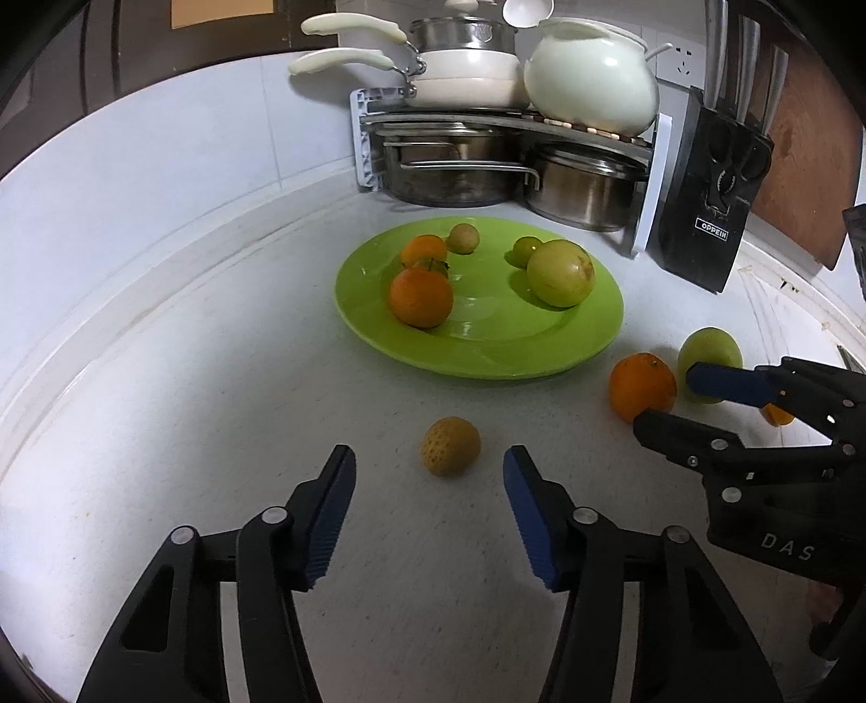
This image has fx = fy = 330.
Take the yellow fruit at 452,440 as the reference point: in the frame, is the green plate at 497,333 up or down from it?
Up
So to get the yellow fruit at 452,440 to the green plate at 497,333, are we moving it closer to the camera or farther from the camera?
Farther
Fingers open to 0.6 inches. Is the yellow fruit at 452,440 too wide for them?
Yep
